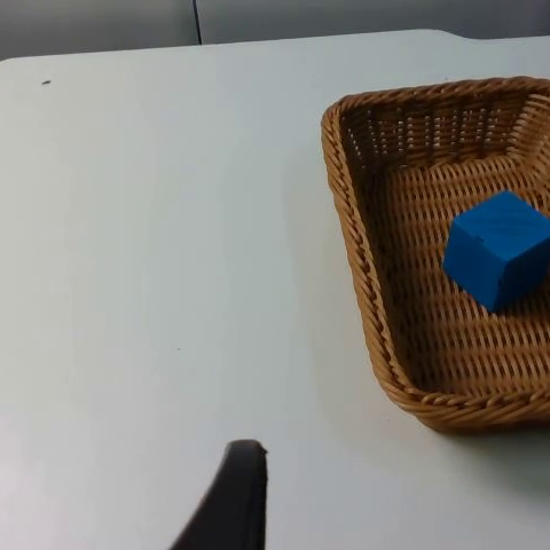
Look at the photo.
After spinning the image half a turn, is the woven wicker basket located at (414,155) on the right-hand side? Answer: No.
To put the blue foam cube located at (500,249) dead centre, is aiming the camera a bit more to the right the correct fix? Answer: Yes.
